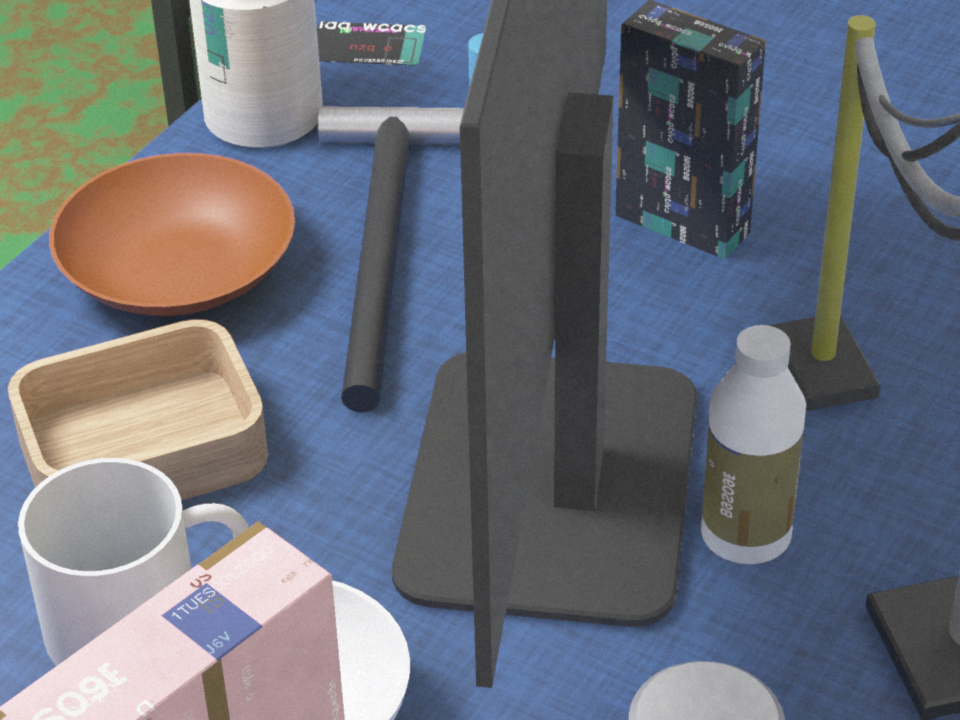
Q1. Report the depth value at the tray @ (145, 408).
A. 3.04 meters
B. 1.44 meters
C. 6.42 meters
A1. B. 1.44 meters

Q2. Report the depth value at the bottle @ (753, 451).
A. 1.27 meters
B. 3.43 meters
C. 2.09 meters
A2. A. 1.27 meters

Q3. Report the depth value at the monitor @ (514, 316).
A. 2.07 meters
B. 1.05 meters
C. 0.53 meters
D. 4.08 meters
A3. B. 1.05 meters

